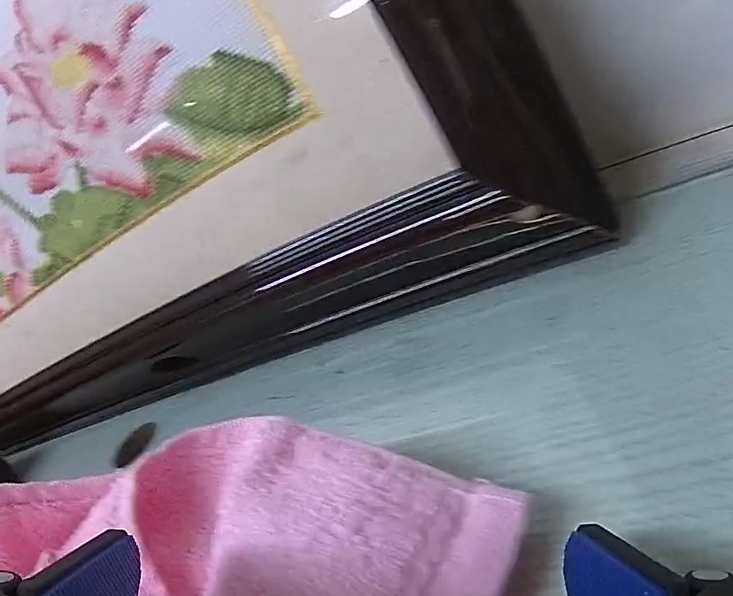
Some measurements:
What is the distance between the camera and the point at (450, 397), in inches?
9.3
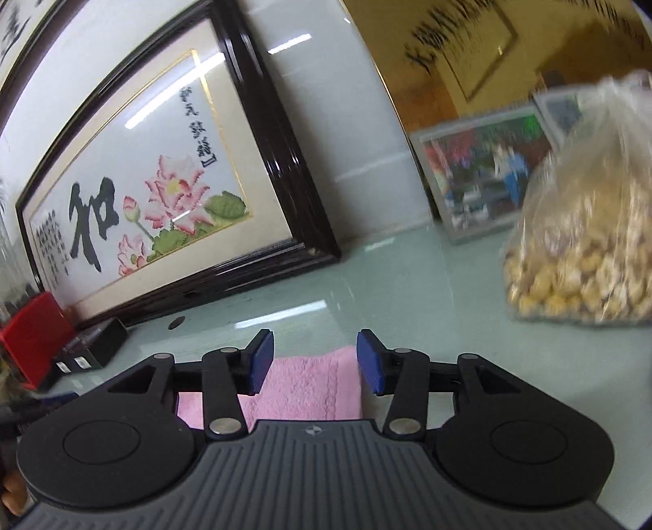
What is the distance between the camera and the point at (305, 366), in inches?
8.8
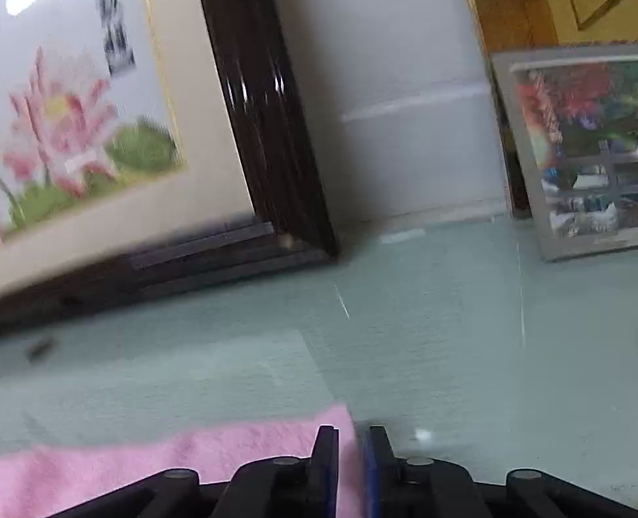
What is the distance between the camera and the point at (253, 20), in inches?
12.0
